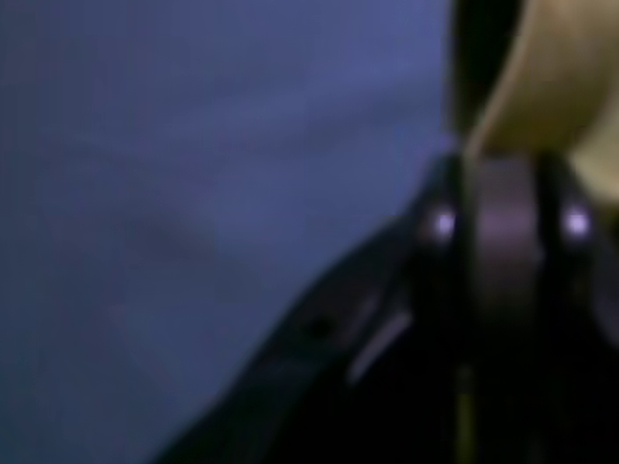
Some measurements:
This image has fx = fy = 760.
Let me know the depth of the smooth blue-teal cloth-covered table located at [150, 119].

Around 31 centimeters

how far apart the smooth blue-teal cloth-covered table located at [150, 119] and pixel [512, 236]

Around 24 centimeters

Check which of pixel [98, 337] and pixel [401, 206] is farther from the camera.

Pixel [98, 337]

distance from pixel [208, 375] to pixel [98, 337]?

Around 5 centimeters

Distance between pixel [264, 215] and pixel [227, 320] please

Around 4 centimeters

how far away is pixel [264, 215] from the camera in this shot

Around 27 centimeters

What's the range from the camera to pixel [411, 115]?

Around 25 centimeters

